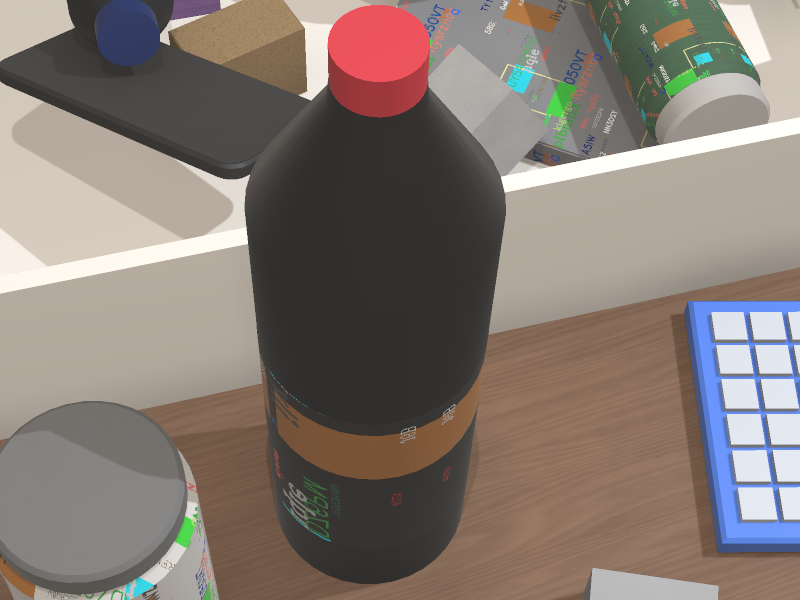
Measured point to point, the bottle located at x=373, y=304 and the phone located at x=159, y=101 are 27.9 cm apart.
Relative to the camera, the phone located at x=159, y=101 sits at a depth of 71.9 cm.
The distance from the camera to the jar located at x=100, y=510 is 53.8 cm.
